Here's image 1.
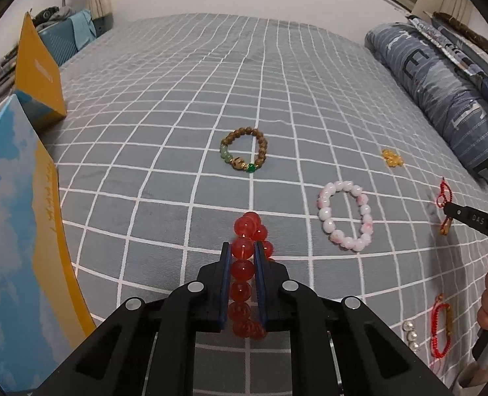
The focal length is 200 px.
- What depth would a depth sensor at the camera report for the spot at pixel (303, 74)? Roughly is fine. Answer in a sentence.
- The spot at pixel (303, 74) lies at roughly 415 millimetres from the camera.
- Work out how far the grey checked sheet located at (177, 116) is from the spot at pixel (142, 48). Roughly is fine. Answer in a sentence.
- The direct distance between the grey checked sheet located at (177, 116) and the spot at pixel (142, 48) works out to 525 millimetres.
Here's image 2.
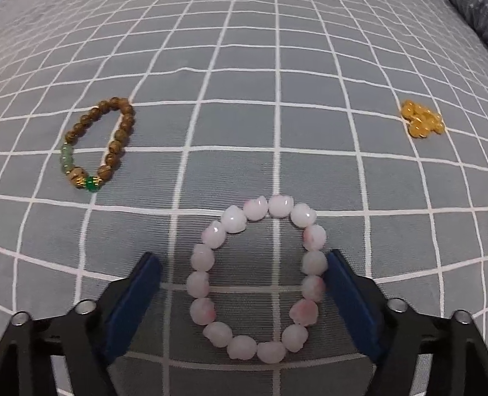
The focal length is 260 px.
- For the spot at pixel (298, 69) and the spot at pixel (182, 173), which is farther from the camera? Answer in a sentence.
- As for the spot at pixel (298, 69) and the spot at pixel (182, 173), the farther away is the spot at pixel (298, 69).
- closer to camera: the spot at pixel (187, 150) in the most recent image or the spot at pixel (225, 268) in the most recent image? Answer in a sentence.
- Measured from the camera, the closer of the spot at pixel (187, 150) in the most recent image and the spot at pixel (225, 268) in the most recent image is the spot at pixel (225, 268) in the most recent image.
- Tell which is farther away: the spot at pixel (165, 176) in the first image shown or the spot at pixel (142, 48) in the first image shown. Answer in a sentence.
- In terms of distance to the camera, between the spot at pixel (165, 176) in the first image shown and the spot at pixel (142, 48) in the first image shown the larger belongs to the spot at pixel (142, 48) in the first image shown.
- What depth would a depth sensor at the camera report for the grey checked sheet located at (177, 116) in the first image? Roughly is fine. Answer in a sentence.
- The distance from the camera to the grey checked sheet located at (177, 116) in the first image is 242 millimetres.
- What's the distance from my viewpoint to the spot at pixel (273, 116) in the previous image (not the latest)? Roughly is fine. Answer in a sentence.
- The distance between the lens and the spot at pixel (273, 116) in the previous image (not the latest) is 265 millimetres.
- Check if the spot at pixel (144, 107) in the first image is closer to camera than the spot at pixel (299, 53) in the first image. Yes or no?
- Yes.
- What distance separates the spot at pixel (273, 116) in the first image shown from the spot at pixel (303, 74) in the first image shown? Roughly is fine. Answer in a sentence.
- The 3D distance between the spot at pixel (273, 116) in the first image shown and the spot at pixel (303, 74) in the first image shown comes to 266 millimetres.
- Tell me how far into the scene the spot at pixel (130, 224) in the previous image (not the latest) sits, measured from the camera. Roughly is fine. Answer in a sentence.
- The estimated depth of the spot at pixel (130, 224) in the previous image (not the latest) from the camera is 150 millimetres.
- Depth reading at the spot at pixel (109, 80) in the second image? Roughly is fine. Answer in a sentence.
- Seen from the camera, the spot at pixel (109, 80) in the second image lies at a depth of 165 millimetres.
